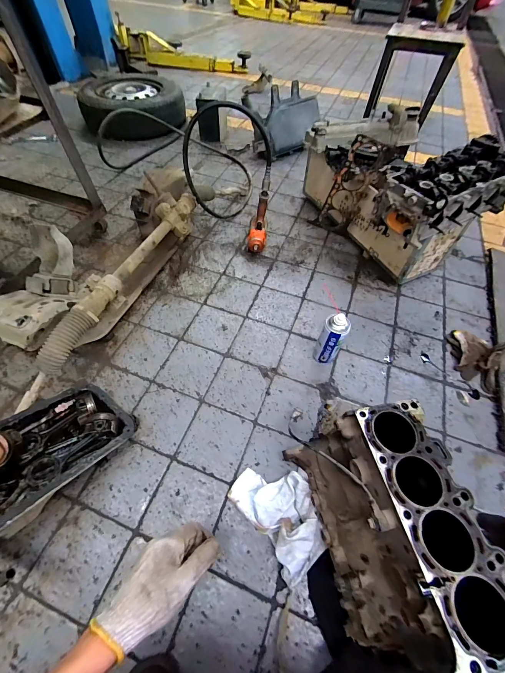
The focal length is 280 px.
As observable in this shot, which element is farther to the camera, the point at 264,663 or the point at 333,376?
the point at 333,376

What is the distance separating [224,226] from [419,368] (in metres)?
0.913

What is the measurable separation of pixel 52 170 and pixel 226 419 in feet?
5.194

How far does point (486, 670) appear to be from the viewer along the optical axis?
0.320 metres

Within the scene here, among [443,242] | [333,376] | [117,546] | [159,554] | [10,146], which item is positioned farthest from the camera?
[10,146]

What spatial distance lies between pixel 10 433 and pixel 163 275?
25.01 inches

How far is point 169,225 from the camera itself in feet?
3.167

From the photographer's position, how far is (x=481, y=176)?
0.729 m

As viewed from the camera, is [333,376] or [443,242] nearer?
[333,376]

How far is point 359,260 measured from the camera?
3.652 ft

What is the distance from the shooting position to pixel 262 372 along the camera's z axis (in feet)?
2.669

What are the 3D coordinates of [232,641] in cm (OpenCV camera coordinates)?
(-3.5, 54.6, 50.2)

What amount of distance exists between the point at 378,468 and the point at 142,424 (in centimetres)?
55.3

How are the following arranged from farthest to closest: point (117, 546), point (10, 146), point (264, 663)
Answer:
point (10, 146) → point (117, 546) → point (264, 663)

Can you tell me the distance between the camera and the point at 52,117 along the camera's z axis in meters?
0.796

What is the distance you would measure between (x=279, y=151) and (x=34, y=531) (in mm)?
1790

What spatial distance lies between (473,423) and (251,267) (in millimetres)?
828

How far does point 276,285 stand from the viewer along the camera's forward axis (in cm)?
101.0

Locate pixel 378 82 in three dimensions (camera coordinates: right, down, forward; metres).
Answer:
(0.728, -1.464, 1.619)

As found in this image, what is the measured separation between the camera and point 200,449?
688mm

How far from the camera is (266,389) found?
2.571 ft

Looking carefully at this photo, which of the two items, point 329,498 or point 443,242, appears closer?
point 329,498

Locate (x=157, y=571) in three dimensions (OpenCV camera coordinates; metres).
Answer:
(-0.121, 0.299, 0.358)
